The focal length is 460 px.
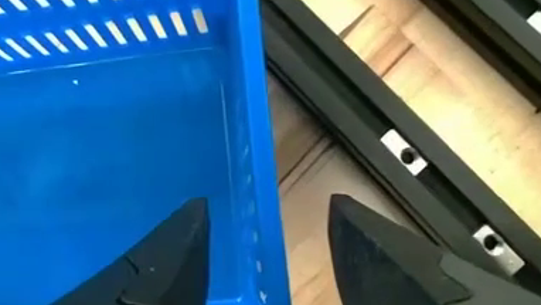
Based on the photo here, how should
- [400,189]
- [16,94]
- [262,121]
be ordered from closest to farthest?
[262,121] → [400,189] → [16,94]

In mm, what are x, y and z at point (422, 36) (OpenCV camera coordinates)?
(52, -40, 161)

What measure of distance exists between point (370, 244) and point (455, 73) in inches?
3.85

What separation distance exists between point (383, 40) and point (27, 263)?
0.146 meters

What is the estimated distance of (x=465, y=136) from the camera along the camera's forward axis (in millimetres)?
155

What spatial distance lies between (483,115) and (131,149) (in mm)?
119

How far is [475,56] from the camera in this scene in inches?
6.27

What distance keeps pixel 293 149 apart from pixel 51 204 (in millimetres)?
88

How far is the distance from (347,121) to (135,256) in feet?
0.307

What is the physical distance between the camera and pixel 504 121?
156 mm

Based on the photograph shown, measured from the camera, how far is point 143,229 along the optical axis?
156 millimetres

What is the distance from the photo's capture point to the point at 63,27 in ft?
0.457

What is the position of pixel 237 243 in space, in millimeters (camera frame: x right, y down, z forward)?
(-11, 30, 154)

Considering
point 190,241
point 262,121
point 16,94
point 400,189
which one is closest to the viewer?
point 190,241

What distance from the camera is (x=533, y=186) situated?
0.153 meters

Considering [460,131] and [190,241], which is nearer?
[190,241]

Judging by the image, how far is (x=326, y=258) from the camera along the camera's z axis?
0.157m

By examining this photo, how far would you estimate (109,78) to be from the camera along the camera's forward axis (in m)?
0.161

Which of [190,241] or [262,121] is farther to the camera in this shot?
[262,121]

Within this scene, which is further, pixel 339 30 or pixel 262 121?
pixel 339 30

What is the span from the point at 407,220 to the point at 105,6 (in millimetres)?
114

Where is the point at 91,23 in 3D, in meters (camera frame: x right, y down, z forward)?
(-0.056, -0.040, 0.139)

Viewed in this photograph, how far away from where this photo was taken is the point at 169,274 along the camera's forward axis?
66 mm
